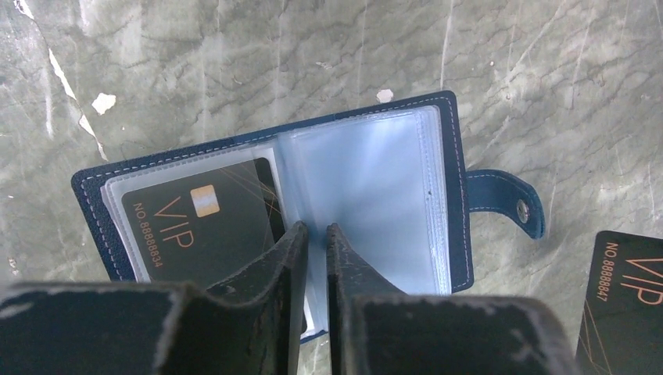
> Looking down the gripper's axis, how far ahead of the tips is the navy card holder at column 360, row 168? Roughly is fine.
About 14 millimeters.
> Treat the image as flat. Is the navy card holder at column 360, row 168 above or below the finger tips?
Above.
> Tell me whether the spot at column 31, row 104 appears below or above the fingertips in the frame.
Above.
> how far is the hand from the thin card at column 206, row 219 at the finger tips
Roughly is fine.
About 46 millimeters.
